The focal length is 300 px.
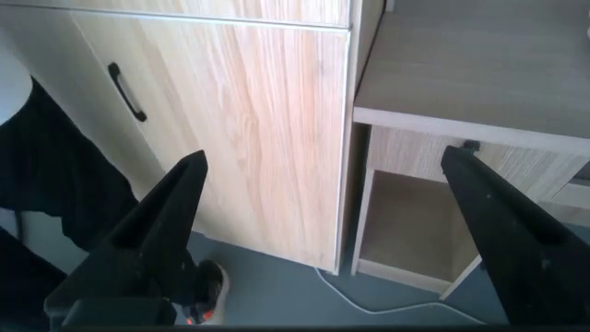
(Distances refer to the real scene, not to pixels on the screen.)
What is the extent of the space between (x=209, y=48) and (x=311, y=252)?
0.619m

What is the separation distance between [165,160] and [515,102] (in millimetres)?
733

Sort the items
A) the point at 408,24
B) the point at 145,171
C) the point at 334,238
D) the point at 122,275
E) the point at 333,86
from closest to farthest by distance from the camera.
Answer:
the point at 122,275
the point at 333,86
the point at 408,24
the point at 334,238
the point at 145,171

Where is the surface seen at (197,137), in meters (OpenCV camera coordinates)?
(-0.205, -0.078, 0.640)

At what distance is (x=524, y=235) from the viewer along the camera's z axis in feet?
0.267

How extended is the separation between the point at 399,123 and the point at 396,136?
41 millimetres

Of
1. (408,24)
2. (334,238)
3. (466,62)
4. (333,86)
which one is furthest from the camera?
(334,238)

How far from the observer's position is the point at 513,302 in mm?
85

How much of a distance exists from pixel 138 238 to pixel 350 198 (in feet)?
2.098

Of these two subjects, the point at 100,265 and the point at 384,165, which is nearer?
the point at 100,265

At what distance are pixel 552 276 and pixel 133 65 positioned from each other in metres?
0.624

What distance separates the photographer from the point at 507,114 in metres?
0.408

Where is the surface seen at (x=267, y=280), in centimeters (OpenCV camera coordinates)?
(-8.7, 34.6, 99.1)

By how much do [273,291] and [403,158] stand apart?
2.171ft

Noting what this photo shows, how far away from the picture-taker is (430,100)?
43.7cm

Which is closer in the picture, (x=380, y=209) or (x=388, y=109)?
(x=388, y=109)

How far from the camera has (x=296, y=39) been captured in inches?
15.37

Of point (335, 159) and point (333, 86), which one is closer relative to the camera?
point (333, 86)

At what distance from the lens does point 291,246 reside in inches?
35.51

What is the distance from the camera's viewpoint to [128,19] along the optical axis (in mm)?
462

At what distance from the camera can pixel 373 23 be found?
0.514 m

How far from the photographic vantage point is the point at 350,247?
38.12 inches

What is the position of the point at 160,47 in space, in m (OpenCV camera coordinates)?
(-0.214, -0.205, 0.481)
